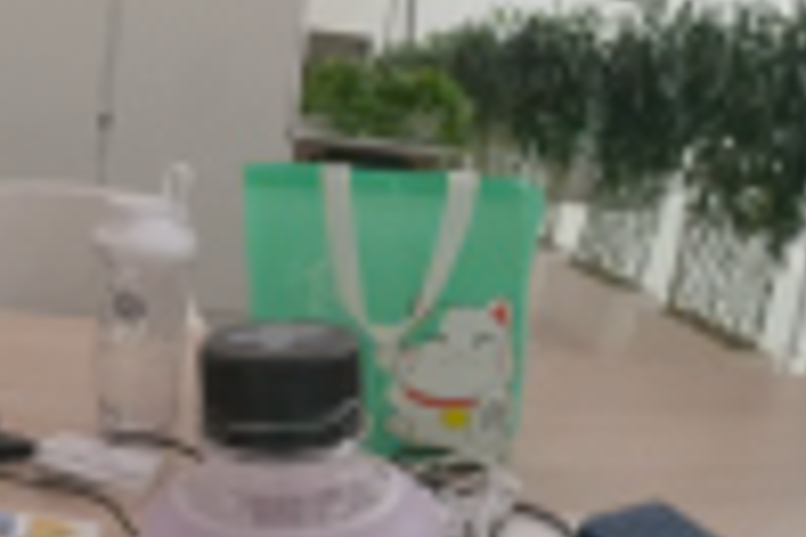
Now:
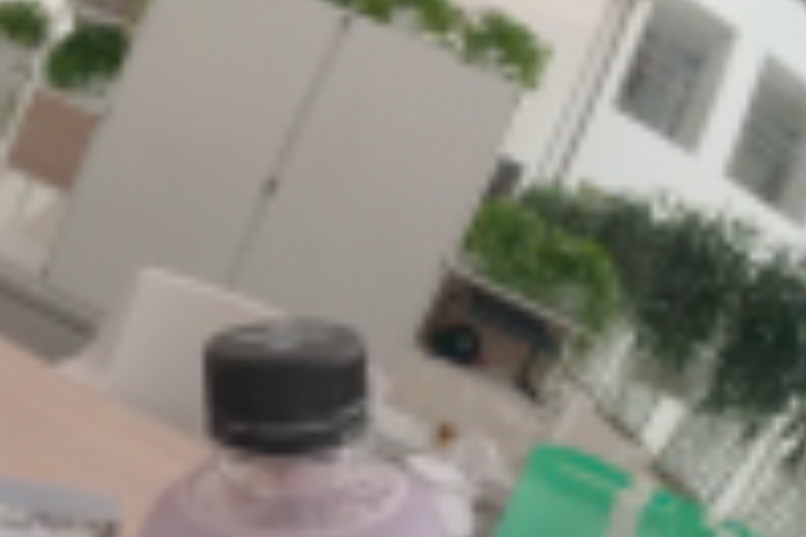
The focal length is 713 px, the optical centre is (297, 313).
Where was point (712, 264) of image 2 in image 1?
[563, 56]
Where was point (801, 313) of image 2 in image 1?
[661, 68]
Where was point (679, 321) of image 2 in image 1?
[550, 120]
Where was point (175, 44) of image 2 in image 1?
out of view
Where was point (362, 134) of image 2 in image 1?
[172, 42]
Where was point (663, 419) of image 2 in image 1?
[569, 218]
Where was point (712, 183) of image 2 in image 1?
out of view
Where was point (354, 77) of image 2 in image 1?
out of view
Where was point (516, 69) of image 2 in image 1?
out of view
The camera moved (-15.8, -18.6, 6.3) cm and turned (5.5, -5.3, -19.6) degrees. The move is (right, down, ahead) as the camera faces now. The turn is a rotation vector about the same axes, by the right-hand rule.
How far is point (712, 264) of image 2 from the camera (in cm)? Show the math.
Same point in image 1: (563, 56)
Lens distortion: too large to triangulate
Depth by eye ≈ 361.3 cm
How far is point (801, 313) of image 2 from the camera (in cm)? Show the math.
Same point in image 1: (661, 68)
Lens distortion: too large to triangulate
Depth by eye ≈ 283.4 cm
